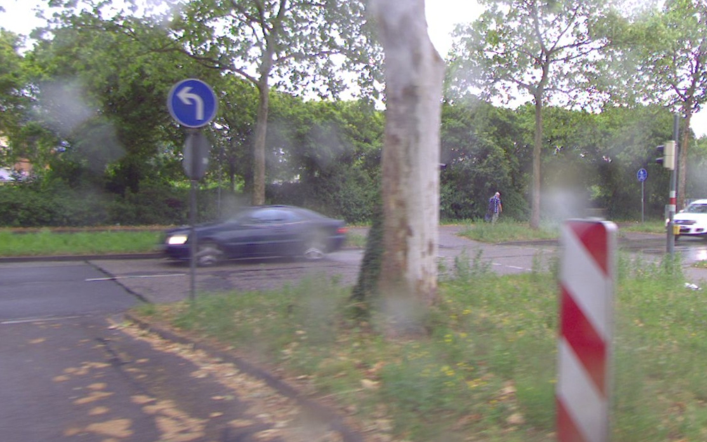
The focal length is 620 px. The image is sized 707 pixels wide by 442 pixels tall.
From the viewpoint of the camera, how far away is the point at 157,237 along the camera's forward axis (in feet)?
55.7

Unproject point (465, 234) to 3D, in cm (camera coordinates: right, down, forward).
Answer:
(416, 45, 2308)

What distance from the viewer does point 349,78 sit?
2377 cm

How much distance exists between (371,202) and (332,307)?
112 centimetres

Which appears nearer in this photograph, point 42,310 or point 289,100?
point 42,310

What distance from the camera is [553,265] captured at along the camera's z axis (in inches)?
106

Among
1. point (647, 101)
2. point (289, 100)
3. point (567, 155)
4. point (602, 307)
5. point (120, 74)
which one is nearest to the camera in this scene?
point (602, 307)

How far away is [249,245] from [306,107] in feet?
41.8

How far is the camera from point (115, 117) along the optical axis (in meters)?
20.9

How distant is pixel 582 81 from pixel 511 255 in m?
15.0

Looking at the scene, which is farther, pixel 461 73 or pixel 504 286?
pixel 461 73

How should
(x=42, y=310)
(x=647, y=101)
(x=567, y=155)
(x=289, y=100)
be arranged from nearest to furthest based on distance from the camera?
(x=42, y=310), (x=289, y=100), (x=647, y=101), (x=567, y=155)

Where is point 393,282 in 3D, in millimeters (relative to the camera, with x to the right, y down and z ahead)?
(403, 588, 6192)

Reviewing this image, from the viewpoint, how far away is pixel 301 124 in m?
25.4

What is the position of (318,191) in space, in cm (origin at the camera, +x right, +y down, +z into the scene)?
(-147, -122, 2672)

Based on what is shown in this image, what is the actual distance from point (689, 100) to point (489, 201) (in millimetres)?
11405

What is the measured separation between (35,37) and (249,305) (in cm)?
1176

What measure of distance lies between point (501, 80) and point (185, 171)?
18.7m

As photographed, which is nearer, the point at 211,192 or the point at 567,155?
the point at 211,192

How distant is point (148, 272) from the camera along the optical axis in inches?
491

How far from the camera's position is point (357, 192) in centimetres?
2751

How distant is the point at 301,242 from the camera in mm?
15438

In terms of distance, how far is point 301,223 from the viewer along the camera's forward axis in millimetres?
15344
